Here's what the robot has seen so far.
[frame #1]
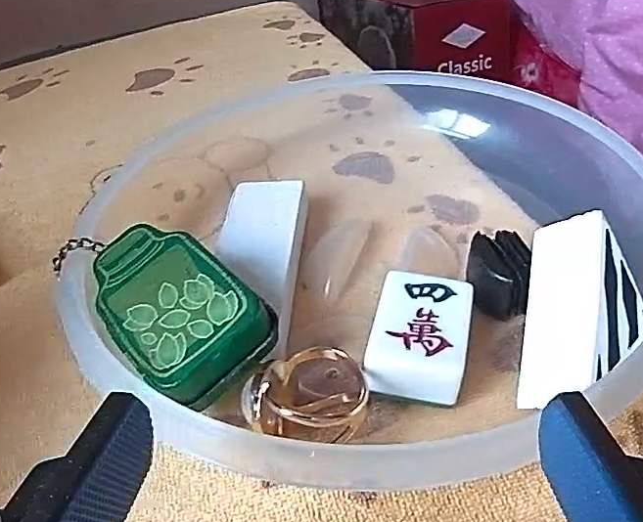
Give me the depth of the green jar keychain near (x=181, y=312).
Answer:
~7.0 inches
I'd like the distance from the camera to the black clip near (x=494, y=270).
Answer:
~7.8 inches
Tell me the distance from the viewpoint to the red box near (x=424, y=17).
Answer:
~49.8 inches
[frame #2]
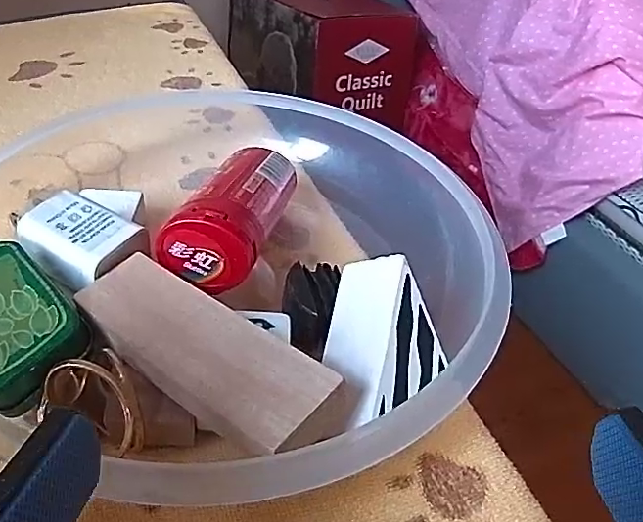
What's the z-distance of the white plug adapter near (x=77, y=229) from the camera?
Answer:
~8.0 inches
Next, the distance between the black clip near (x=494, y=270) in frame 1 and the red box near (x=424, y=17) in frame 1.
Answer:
~47.8 inches
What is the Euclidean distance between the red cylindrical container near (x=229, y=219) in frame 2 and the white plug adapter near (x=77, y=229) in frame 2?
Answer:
~2.2 inches
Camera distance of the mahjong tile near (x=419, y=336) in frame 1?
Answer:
~6.9 inches
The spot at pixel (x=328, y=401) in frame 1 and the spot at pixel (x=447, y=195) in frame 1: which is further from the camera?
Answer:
the spot at pixel (x=447, y=195) in frame 1
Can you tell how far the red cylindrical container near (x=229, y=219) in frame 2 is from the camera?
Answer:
~8.1 inches
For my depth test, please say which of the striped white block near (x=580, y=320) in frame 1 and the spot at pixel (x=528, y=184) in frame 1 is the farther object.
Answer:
the spot at pixel (x=528, y=184) in frame 1
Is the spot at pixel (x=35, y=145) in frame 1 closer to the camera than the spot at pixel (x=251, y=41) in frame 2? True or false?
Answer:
true
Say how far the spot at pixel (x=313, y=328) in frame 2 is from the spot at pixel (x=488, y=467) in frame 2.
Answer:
~3.0 inches
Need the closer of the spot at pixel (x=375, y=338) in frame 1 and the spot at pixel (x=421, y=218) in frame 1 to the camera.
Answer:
the spot at pixel (x=375, y=338) in frame 1
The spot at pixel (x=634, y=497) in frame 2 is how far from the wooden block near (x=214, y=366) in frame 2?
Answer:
~4.5 inches
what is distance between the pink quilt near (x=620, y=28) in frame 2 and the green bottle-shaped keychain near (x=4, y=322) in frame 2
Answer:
~42.9 inches
